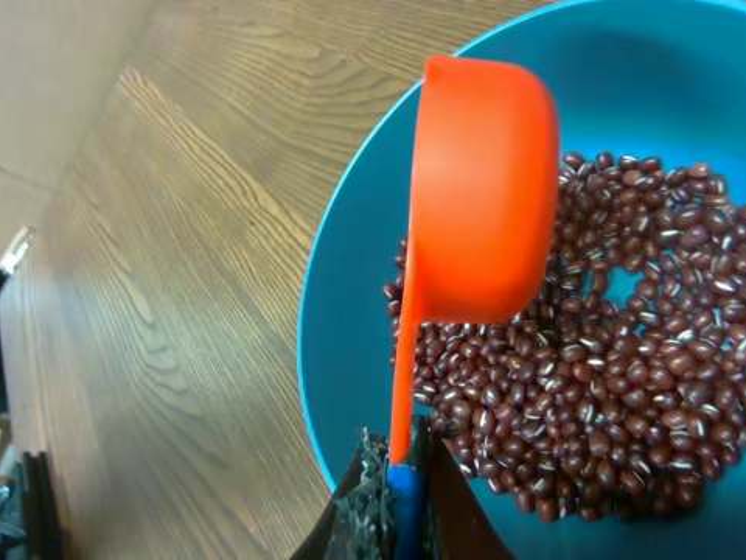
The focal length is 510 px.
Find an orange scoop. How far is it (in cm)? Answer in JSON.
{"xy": [485, 171], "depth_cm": 9.6}
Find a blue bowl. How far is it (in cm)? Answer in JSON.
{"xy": [692, 80], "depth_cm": 15.1}
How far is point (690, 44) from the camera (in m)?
0.141
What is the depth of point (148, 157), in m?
0.577
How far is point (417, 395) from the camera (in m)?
0.194
